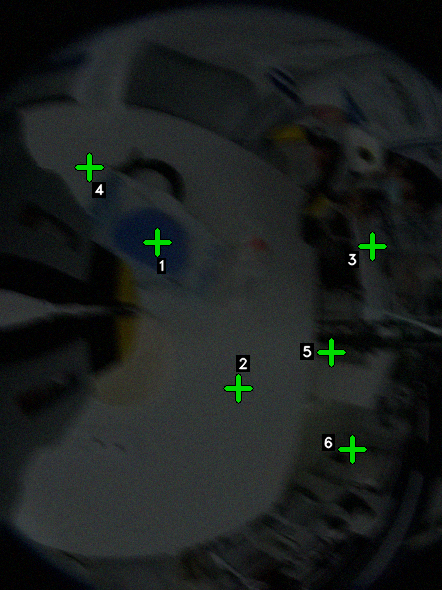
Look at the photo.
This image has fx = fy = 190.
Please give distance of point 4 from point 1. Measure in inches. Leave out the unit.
6.9
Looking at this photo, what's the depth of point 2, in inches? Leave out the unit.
13.2
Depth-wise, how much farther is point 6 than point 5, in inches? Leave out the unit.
28.8
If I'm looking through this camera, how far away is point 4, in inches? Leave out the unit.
7.0
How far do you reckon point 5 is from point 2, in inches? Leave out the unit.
78.6
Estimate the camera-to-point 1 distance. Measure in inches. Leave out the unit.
9.2
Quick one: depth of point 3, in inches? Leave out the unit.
19.6
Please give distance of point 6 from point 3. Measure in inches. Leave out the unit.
177.5
